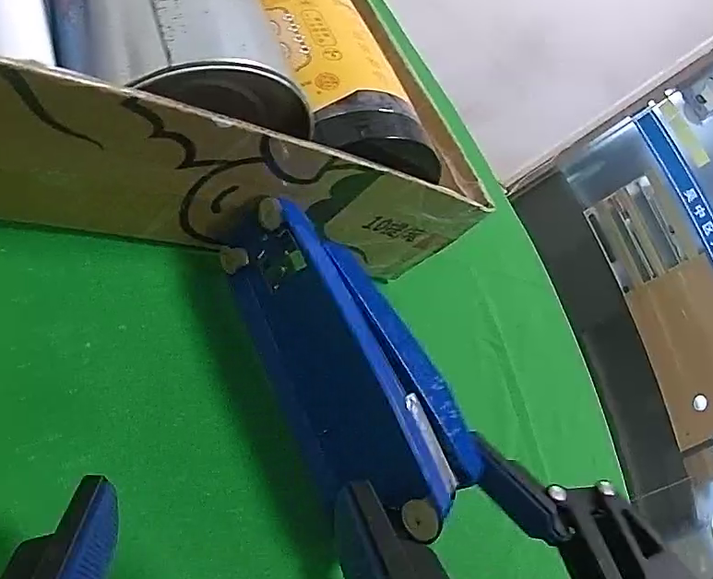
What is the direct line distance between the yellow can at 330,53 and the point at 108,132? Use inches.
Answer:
About 4.5 in
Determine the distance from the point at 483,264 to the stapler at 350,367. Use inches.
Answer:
About 13.7 in
